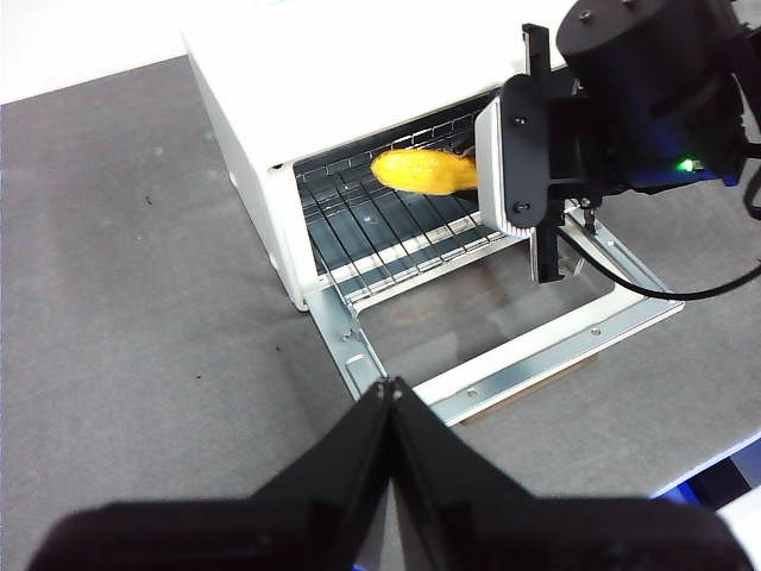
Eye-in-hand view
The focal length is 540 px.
**can u tell if the corn is left or right of gripper**
right

**How close are the fingertips to the rack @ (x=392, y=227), distance-wise?**
roughly 39.3 centimeters

**From the gripper's perspective, how far above or below its aim is the corn?**
1.6 centimeters up

**Moving forward 20 centimeters along where it's aimed, does the hand stay short of the corn?**
yes

